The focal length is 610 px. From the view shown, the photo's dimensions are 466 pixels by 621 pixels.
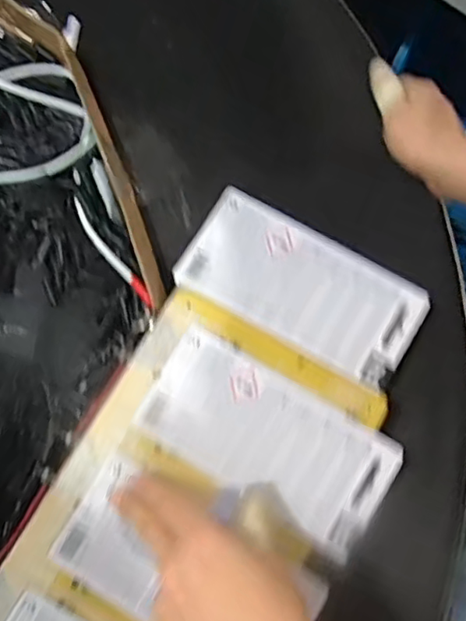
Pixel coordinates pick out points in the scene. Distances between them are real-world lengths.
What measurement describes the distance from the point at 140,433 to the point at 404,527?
8.05 inches

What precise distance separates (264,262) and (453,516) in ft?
0.745

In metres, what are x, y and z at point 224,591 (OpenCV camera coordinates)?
(-0.005, 0.136, 0.285)

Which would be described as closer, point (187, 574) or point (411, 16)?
point (187, 574)

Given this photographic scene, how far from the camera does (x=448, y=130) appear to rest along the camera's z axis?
0.476 meters

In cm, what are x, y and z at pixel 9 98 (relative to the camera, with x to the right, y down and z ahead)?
(-18.1, -16.8, 49.4)

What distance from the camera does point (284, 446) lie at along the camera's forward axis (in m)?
0.392

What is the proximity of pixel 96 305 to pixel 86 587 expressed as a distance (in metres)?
0.198

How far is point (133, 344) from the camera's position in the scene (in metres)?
0.424

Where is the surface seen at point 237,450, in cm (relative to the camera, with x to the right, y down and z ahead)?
(0.2, 9.2, 38.8)

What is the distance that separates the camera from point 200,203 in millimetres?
479

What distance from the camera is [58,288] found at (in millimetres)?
455

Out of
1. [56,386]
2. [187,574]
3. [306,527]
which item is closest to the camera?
[187,574]

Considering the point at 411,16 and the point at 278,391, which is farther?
the point at 411,16

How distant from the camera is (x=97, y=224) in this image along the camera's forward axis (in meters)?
0.461

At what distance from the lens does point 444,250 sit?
0.483 meters

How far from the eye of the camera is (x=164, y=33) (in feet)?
1.776

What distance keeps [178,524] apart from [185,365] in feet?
0.375

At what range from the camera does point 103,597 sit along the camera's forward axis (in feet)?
1.173

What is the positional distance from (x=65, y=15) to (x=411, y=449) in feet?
1.475

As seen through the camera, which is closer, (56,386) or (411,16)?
(56,386)

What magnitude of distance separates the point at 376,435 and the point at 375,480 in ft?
0.092

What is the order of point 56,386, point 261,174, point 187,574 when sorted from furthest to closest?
point 261,174 → point 56,386 → point 187,574
